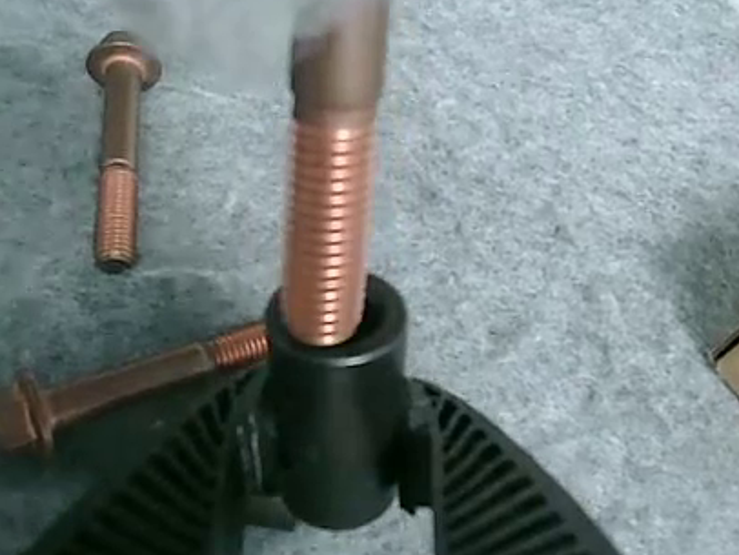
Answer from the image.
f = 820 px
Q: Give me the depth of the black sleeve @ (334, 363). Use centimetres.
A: 9.7 centimetres
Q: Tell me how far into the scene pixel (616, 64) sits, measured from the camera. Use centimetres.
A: 30.8 centimetres
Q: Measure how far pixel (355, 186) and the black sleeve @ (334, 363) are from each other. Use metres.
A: 0.022 metres
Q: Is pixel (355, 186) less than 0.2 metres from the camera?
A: yes
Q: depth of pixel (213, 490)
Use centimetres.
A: 9.7 centimetres
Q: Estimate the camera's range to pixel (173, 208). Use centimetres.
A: 22.1 centimetres
